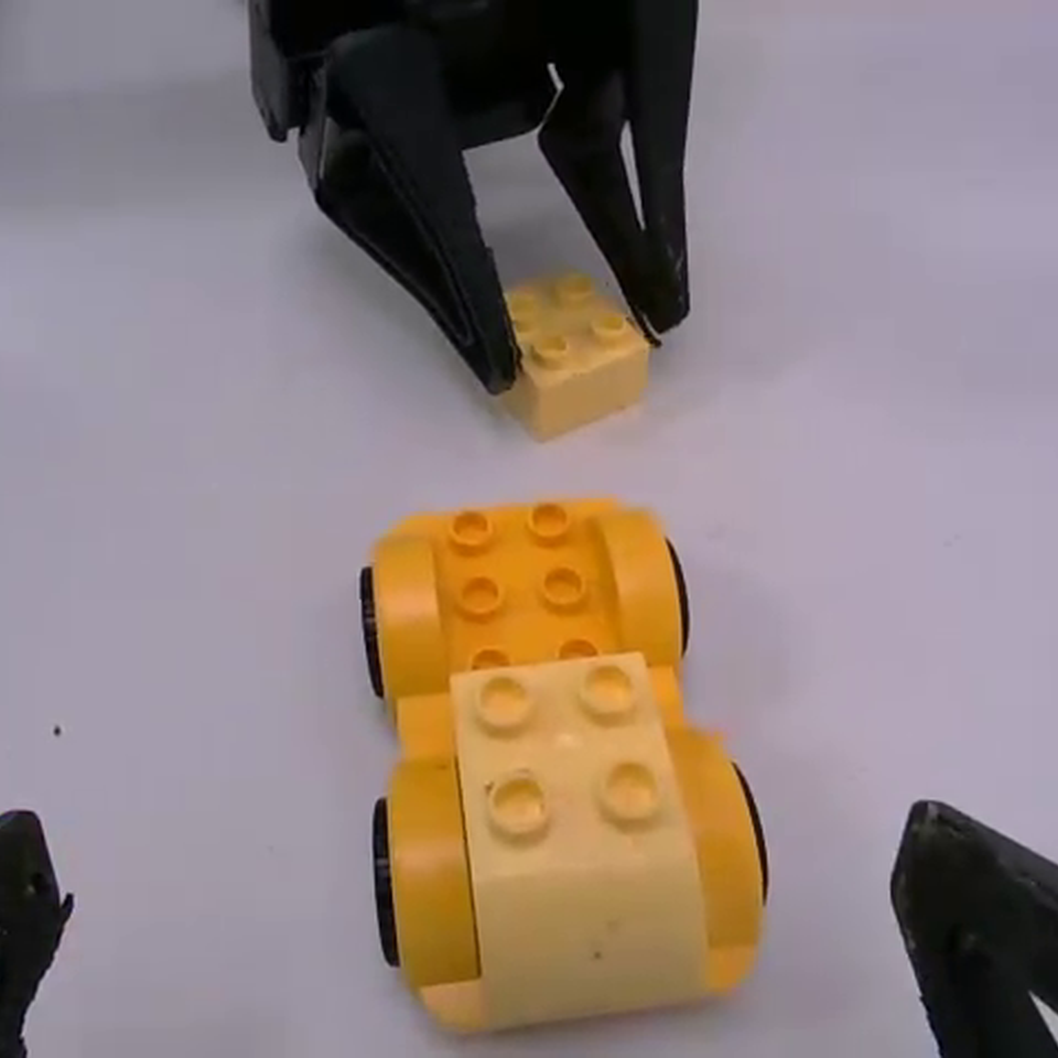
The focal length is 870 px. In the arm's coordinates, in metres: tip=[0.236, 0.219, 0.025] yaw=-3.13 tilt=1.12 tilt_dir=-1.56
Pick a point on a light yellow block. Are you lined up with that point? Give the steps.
Light yellow block: at (589, 860)
Where the gripper would land if lowered straight down: (480, 928)
Gap right in the image: about 0.016 m
Gap up in the image: about 0.008 m
Image right, in the arm's axes = (cos(yaw), sin(yaw)) = (cos(-3.13), sin(-3.13)) = (-1.000, -0.012)
Image up, in the arm's axes = (-sin(yaw), cos(yaw)) = (0.012, -1.000)
Move = gap right * image right + gap up * image up = 0.016 * (-1.000, -0.012) + 0.008 * (0.012, -1.000) = (-0.016, -0.008) m
New position = tip + move = (0.236, 0.219) + (-0.016, -0.008) = (0.220, 0.211) m
Distance to move = sqrt((-0.016)^2 + (-0.008)^2) = 0.018 m
Lined up (within 0.02 m)? 0.018 < 0.02, so yes
